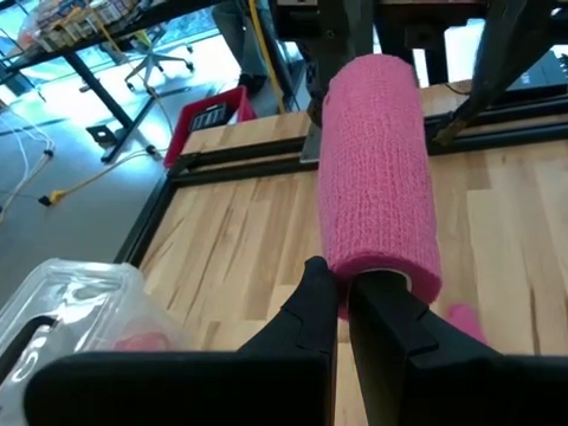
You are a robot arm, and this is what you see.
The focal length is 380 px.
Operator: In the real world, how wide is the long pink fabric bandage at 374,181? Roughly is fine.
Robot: 3 cm
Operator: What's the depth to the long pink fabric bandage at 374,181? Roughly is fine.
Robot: 11 cm
